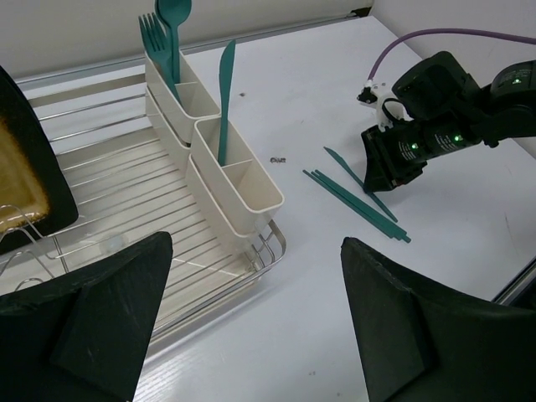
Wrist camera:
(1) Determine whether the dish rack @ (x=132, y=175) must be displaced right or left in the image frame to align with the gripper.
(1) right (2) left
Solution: (1)
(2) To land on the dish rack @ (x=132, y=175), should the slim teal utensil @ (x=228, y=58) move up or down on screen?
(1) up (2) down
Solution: (2)
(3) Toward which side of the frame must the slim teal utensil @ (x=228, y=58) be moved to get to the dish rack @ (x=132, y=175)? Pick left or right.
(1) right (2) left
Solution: (2)
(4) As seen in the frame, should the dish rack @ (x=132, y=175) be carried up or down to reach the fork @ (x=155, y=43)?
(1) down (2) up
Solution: (2)
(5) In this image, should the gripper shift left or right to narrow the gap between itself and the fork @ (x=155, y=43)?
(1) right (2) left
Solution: (2)
